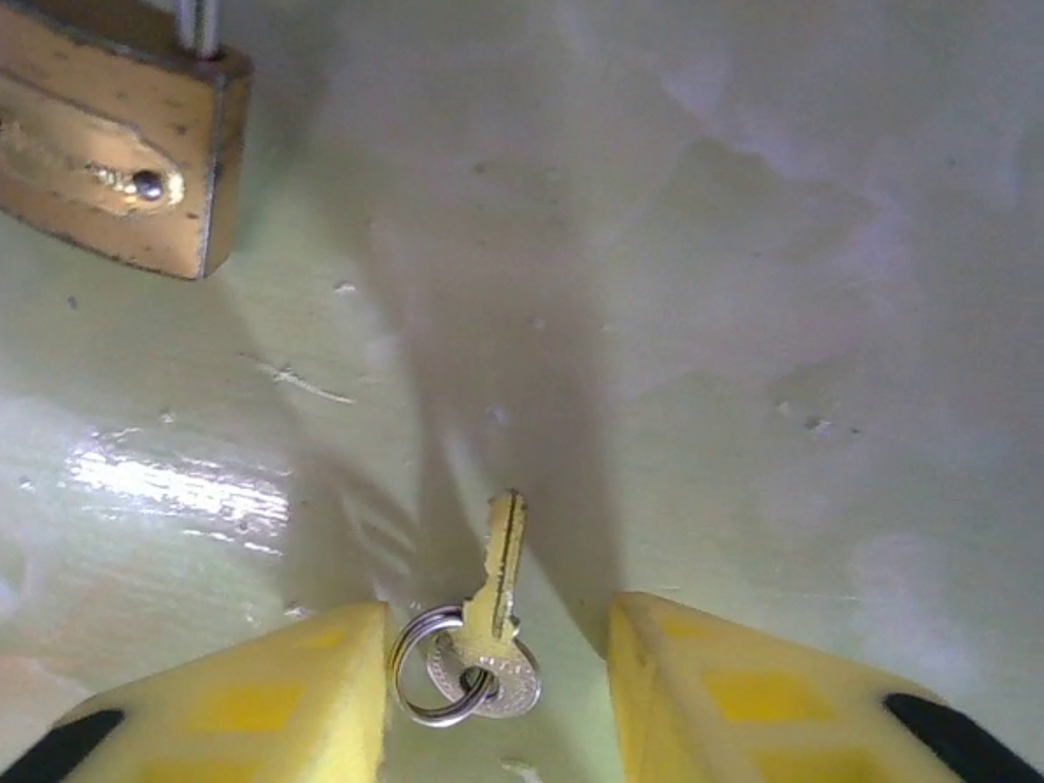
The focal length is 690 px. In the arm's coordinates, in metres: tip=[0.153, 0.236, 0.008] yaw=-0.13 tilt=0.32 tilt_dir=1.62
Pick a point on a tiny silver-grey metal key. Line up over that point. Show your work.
Tiny silver-grey metal key: pixel (486, 643)
Spot straight below the gripper: (501, 630)
Gap right in the image ~ -0.002 m
Gap up in the image ~ -0.001 m
Image right, in the arm's axes = (cos(yaw), sin(yaw)) = (cos(-0.13), sin(-0.13)) = (0.992, -0.130)
Image up, in the arm's axes = (-sin(yaw), cos(yaw)) = (0.130, 0.992)
Move = gap right * image right + gap up * image up = -0.002 * (0.992, -0.130) + (-0.001) * (0.130, 0.992) = (-0.002, -0.001) m
New position = tip + move = (0.153, 0.236) + (-0.002, -0.001) = (0.151, 0.235) m
Length of the move = sqrt((-0.002)**2 + (-0.001)**2) = 0.002 m
Lined up already (within 0.02 m)? 0.002 < 0.02, so yes
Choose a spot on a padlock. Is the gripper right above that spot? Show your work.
Padlock: pixel (104, 104)
Spot straight below the gripper: (501, 630)
Gap right in the image ~ -0.037 m
Gap up in the image ~ 0.066 m
Image right, in the arm's axes = (cos(yaw), sin(yaw)) = (cos(-0.13), sin(-0.13)) = (0.992, -0.130)
Image up, in the arm's axes = (-sin(yaw), cos(yaw)) = (0.130, 0.992)
Move = gap right * image right + gap up * image up = -0.037 * (0.992, -0.130) + 0.066 * (0.130, 0.992) = (-0.028, 0.070) m
New position = tip + move = (0.153, 0.236) + (-0.028, 0.070) = (0.125, 0.306) m
Length of the move = sqrt((-0.028)**2 + 0.070**2) = 0.075 m
Lined up (within 0.02 m)? 0.075 >= 0.02, so no
